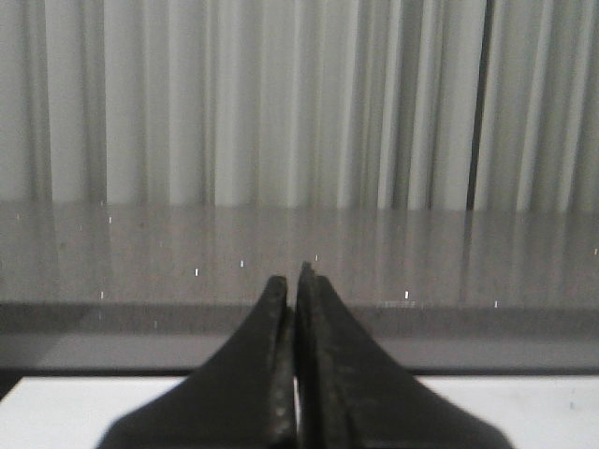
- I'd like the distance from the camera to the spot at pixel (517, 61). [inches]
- 47.4 inches.
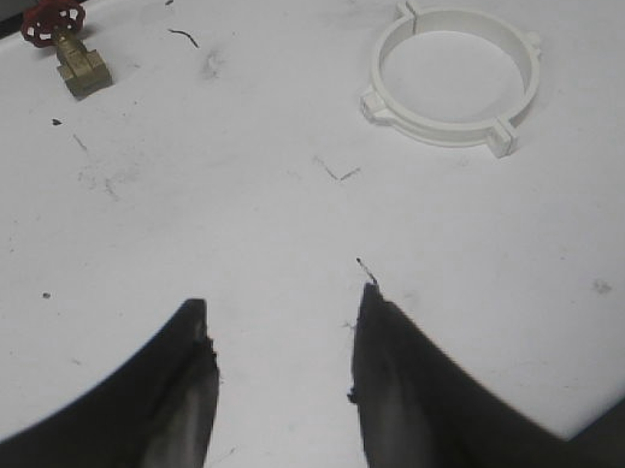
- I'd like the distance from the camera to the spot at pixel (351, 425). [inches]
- 13.4 inches.
